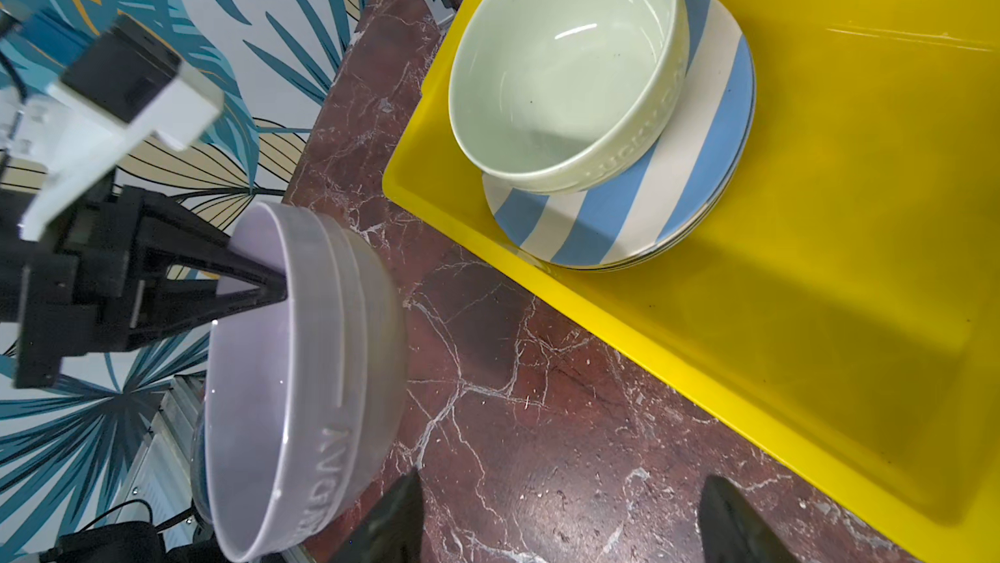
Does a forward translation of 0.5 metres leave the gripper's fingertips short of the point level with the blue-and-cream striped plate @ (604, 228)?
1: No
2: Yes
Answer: 1
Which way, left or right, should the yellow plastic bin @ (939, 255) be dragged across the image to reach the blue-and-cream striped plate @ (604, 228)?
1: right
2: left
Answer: 2
